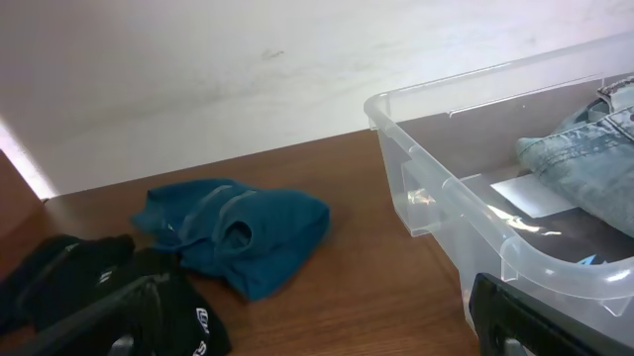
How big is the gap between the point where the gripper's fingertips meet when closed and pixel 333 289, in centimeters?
22.9

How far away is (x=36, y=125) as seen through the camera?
22.88 inches

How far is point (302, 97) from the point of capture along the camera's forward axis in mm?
586

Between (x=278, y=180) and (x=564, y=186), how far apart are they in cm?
36.9

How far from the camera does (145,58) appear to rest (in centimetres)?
53.9

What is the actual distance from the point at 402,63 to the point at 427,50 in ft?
0.153

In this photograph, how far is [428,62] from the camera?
570mm

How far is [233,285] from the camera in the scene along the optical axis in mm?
315

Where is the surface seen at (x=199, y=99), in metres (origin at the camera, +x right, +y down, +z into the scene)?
(-0.214, -0.144, 0.577)

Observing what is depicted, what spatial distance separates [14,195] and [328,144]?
1.918ft

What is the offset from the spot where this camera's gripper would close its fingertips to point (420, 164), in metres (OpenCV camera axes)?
(0.072, -0.044, 0.128)

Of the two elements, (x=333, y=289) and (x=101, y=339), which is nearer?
(x=101, y=339)

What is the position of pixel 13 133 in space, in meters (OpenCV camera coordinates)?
(-0.562, -0.083, 0.586)

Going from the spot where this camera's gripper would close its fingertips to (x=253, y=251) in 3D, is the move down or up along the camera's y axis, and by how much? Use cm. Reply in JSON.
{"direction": "down", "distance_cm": 3.5}

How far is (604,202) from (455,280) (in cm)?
14.7

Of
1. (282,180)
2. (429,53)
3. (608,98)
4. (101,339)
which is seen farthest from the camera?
(429,53)

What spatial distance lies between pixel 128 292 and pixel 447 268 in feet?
0.942

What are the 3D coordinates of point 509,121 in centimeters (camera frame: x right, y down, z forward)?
(22.4, -6.8, 37.4)

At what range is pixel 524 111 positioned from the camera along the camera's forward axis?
0.369m

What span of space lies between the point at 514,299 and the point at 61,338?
9.7 centimetres

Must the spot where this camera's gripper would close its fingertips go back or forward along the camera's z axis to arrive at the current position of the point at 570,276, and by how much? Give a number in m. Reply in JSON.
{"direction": "forward", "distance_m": 0.027}

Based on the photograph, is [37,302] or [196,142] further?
[196,142]

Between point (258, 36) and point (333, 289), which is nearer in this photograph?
point (333, 289)

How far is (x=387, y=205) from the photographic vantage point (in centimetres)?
40.7

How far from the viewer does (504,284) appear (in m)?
0.083

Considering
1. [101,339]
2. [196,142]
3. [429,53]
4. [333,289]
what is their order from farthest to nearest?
[196,142] → [429,53] → [333,289] → [101,339]

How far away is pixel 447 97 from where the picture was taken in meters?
0.354
